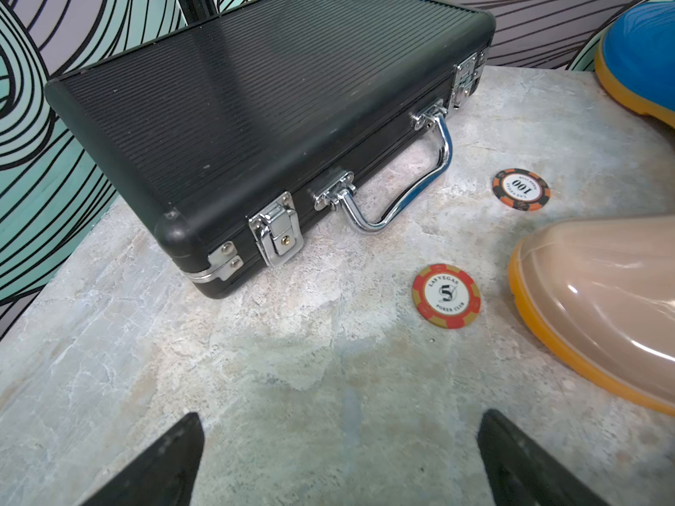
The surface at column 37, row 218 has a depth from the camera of 24.2 cm.
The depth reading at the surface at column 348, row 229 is 20.8 cm.
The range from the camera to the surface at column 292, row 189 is 16.3 cm.
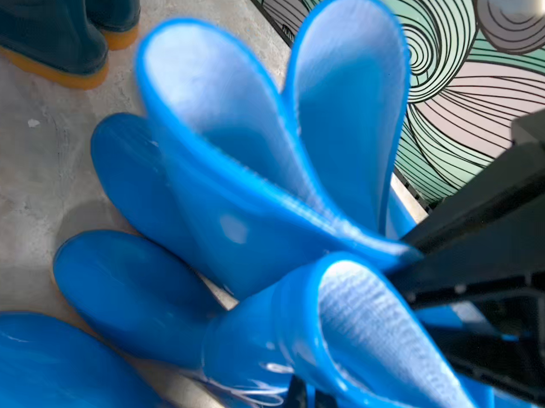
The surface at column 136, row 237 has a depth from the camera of 27.3 cm.
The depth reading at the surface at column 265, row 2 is 52.8 cm.
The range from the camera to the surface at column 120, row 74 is 34.9 cm.
